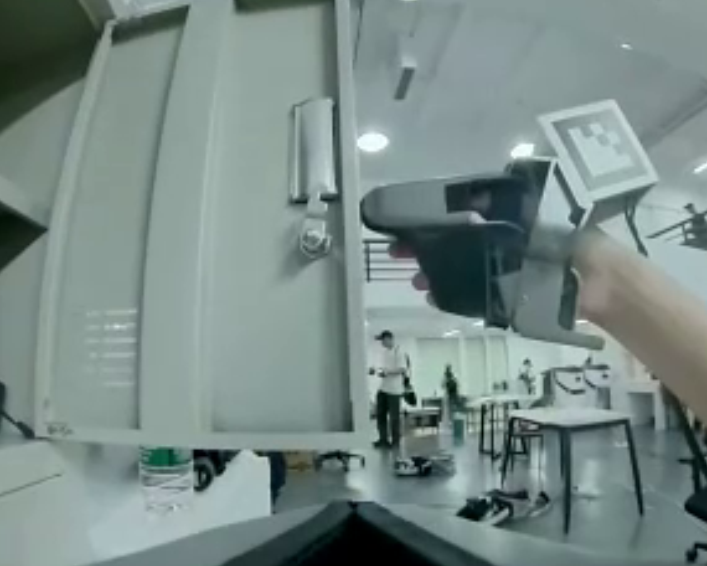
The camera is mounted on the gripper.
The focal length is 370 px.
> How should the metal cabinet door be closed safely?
Push it gently by its flat face and keep fingers clear of the hinge side and edges.
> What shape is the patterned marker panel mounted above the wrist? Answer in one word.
Square
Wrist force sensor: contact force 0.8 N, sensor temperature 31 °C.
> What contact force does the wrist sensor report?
0.8 N
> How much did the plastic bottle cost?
Can't tell from the photo.
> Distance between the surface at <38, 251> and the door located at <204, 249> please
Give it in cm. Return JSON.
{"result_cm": 18.3}
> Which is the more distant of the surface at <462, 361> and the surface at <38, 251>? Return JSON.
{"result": "surface at <462, 361>"}
